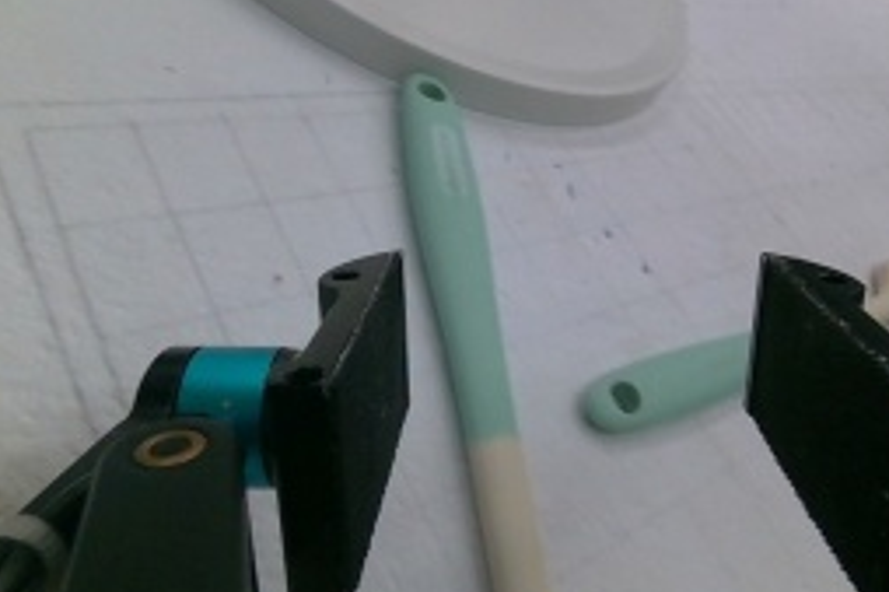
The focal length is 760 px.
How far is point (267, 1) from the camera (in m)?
0.198
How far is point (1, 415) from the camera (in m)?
0.114
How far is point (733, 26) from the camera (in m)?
0.357
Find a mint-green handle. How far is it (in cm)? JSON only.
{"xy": [432, 138], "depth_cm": 18.8}
